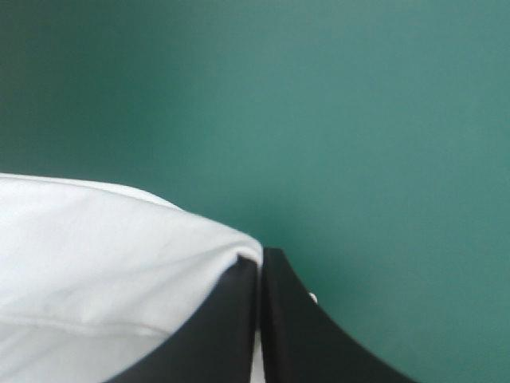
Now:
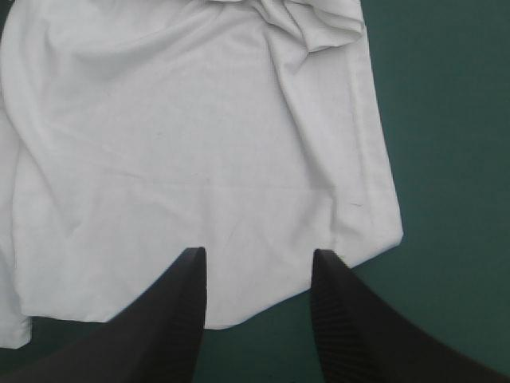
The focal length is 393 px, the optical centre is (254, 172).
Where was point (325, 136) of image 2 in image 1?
out of view
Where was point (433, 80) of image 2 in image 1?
out of view
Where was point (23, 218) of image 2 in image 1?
out of view
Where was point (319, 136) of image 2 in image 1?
out of view
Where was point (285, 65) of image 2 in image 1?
out of view
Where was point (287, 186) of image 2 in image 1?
out of view
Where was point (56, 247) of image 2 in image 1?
out of view
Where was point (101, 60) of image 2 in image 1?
out of view
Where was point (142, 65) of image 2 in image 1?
out of view
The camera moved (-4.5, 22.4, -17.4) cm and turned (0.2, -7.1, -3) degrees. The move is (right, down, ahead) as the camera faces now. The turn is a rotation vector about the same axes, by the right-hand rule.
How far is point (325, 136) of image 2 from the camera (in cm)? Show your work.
Match in image 1: out of view, so can't triangulate
Depth by eye ~ 35.5 cm
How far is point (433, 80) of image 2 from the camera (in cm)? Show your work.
Match in image 1: out of view, so can't triangulate
Depth by eye ~ 35.0 cm
